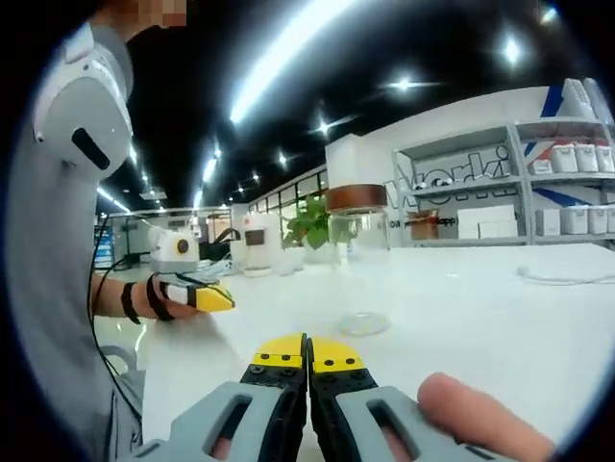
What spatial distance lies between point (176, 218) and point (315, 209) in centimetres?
589.4

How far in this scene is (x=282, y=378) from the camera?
63 millimetres

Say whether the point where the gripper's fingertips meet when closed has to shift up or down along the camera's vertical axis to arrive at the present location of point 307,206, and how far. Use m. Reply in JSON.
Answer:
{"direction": "up", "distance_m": 0.193}

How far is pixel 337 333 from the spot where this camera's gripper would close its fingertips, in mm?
125

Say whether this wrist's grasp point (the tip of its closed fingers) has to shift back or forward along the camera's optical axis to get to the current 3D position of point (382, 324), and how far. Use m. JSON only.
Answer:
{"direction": "forward", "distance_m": 0.114}

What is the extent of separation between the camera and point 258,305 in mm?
355

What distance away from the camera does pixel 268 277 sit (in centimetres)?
60.4

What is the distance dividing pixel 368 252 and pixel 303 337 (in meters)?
0.162

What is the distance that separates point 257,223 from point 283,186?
5548 millimetres

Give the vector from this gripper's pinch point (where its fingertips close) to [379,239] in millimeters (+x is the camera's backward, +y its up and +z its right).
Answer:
(-107, 54, 64)

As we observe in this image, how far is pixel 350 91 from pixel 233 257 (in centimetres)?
282.2

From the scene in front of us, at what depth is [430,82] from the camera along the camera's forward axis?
183.0 centimetres

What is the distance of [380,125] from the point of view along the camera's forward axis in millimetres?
2965

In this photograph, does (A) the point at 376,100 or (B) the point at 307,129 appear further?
(B) the point at 307,129

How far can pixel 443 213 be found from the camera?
2240 millimetres

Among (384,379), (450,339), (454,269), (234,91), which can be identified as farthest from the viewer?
(234,91)

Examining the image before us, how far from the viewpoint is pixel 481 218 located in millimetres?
1461

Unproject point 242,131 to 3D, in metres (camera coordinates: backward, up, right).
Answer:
(-3.020, 1.832, -1.253)

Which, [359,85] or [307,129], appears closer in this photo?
[359,85]

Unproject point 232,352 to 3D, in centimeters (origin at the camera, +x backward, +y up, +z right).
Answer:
(-18.7, -12.8, -9.2)

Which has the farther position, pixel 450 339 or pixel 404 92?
pixel 404 92

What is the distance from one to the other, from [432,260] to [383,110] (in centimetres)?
302.1

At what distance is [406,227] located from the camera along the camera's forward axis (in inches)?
88.50

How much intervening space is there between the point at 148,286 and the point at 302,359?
1.030ft

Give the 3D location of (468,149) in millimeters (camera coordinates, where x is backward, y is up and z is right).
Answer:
(-1857, 1109, 1930)

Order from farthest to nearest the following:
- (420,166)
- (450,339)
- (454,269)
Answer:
(420,166) > (454,269) > (450,339)

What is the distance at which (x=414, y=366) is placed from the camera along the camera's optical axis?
0.462 feet
